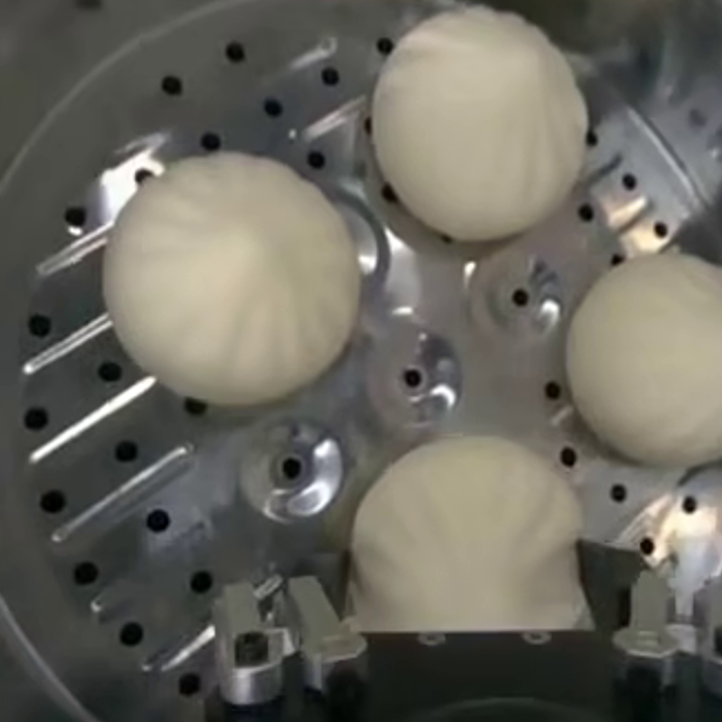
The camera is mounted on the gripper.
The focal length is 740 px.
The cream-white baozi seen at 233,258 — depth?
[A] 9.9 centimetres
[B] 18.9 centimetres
B
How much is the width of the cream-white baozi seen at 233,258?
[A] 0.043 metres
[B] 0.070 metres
B
